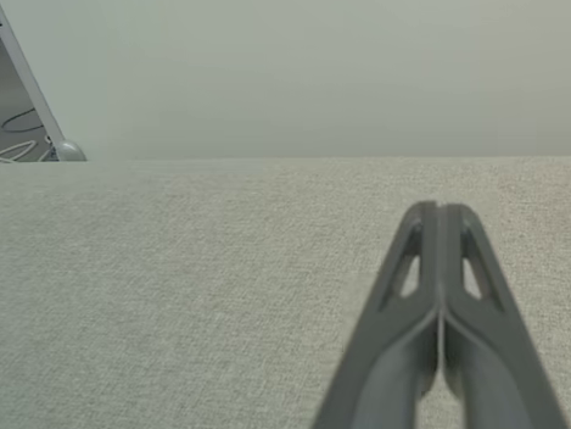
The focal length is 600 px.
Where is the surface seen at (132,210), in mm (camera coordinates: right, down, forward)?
(-110, -4, 476)

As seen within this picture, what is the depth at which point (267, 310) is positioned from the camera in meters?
0.337

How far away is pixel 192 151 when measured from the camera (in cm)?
87.8

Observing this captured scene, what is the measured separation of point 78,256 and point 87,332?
8.5 centimetres

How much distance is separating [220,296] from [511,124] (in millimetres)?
420

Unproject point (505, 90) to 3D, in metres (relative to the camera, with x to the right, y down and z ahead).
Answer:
(0.236, -0.133, 0.609)

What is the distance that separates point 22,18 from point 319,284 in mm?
706

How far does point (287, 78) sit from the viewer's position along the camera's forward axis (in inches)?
28.72

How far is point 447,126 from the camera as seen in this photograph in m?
0.668

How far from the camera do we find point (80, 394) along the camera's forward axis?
0.322m

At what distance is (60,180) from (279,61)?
0.935 feet

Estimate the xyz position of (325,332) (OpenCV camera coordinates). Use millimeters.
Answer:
(21, 59, 310)

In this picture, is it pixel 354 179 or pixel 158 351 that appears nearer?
pixel 158 351

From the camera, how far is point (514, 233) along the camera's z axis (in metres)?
0.340

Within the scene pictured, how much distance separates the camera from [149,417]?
11.73 inches

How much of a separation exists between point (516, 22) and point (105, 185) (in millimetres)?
412

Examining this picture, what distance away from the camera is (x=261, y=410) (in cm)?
28.2

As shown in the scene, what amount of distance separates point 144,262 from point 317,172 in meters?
0.144

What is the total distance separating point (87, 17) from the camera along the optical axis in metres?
0.813
